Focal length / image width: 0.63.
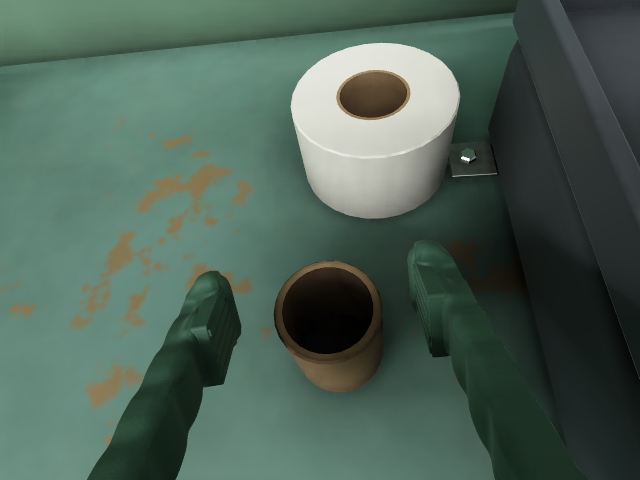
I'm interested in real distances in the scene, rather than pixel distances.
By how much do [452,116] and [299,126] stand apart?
86 millimetres

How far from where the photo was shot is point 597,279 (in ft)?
0.51

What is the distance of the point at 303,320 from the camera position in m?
0.22

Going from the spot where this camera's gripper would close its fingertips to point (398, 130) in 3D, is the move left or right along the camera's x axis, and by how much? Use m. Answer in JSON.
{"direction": "right", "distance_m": 0.043}

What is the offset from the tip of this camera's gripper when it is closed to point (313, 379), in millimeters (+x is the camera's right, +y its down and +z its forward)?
(-4, 47, 29)

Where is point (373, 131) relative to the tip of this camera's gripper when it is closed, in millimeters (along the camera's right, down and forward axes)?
(29, -83, 52)

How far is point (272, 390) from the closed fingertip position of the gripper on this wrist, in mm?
79

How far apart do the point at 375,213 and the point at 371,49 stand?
0.350 ft

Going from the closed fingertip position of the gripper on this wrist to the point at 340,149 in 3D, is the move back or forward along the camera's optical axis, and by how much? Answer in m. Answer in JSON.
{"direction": "forward", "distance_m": 0.048}

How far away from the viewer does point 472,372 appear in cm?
10.3

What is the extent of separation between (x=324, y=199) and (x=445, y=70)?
10.8 cm

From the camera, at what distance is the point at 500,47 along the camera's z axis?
339mm

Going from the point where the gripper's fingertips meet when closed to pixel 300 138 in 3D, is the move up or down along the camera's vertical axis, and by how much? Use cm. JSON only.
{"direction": "up", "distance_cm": 8.3}

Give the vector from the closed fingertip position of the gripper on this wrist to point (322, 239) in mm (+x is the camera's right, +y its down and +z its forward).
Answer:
(1, -23, 91)

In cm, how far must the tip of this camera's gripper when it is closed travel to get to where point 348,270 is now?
1.8

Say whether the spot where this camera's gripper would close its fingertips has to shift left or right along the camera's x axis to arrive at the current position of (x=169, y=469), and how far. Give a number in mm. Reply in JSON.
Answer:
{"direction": "left", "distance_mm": 40}

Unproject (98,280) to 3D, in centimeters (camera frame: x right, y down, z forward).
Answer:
(-14.8, 2.7, 27.3)

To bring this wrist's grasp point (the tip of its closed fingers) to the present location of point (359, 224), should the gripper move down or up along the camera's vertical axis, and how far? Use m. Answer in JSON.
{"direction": "up", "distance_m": 0.033}

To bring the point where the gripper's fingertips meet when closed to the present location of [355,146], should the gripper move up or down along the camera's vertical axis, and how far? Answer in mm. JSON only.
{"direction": "up", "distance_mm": 74}

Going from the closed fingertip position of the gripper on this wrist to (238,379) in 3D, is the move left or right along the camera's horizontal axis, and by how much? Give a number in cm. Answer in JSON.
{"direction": "left", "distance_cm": 4.6}
